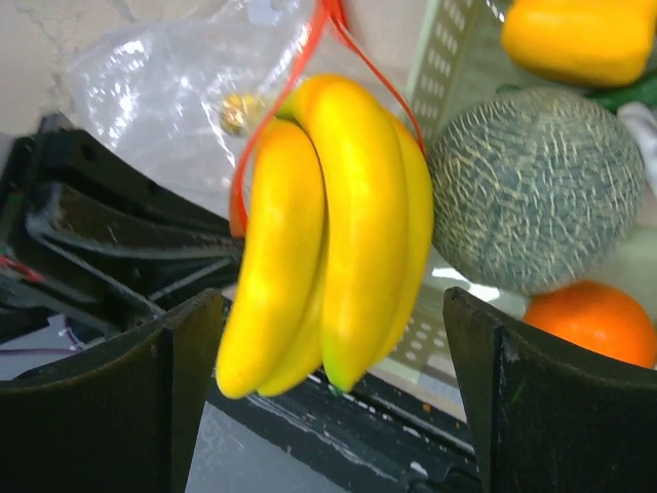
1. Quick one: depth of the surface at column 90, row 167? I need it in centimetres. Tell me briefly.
16.6 cm.
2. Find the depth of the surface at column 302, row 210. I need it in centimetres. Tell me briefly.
Close to 17.8 cm.
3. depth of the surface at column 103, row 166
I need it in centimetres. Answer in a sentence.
It's about 17.2 cm away.
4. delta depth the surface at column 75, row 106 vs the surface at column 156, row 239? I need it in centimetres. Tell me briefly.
29.9 cm, approximately.
